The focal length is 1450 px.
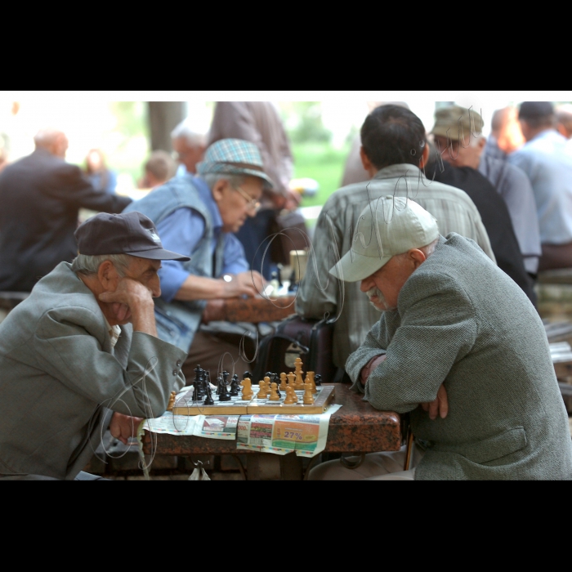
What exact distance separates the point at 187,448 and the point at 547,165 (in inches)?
282

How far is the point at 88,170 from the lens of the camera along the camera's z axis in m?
16.1

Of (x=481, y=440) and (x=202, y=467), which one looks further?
(x=202, y=467)

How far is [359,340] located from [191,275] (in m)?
1.24

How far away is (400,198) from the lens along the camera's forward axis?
18.6 ft

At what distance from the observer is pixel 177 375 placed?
5340 millimetres

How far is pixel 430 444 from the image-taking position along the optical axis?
5090mm

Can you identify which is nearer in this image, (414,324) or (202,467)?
(414,324)

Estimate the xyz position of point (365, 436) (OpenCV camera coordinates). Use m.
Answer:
(0.26, 0.48, 4.65)

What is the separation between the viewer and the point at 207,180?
7859mm

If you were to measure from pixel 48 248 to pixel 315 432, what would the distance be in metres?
2.78

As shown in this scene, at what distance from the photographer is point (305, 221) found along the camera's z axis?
1155 cm

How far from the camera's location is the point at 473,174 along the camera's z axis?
6852 millimetres

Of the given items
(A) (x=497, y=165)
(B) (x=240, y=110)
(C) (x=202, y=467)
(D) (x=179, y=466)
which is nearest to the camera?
(C) (x=202, y=467)

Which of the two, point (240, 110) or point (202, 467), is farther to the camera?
point (240, 110)

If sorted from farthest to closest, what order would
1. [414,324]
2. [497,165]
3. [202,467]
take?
1. [497,165]
2. [202,467]
3. [414,324]

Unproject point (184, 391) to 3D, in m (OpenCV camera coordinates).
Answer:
(-0.39, 0.40, 5.55)

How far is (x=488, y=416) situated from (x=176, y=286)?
276cm

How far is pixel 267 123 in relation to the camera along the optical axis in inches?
528

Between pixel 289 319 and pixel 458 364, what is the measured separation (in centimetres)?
209

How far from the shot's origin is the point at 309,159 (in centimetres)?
2356

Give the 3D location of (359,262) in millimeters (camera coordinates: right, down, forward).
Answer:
(268, -84, 5250)

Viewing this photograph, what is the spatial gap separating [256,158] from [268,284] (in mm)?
1021
